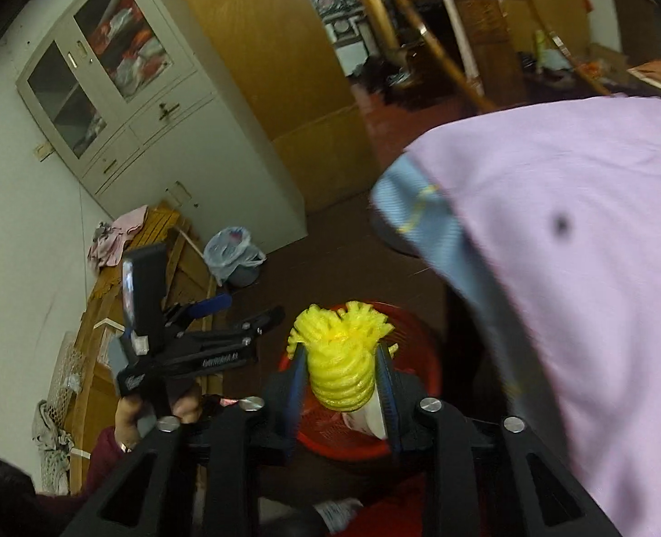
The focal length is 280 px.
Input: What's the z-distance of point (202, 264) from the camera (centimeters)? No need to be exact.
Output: 124 cm
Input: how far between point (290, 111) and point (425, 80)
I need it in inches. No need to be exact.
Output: 83 in
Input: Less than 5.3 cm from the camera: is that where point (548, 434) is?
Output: no
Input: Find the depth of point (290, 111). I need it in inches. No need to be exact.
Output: 52 in
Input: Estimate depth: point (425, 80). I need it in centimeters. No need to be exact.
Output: 246 cm
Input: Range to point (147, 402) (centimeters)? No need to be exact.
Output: 18 cm
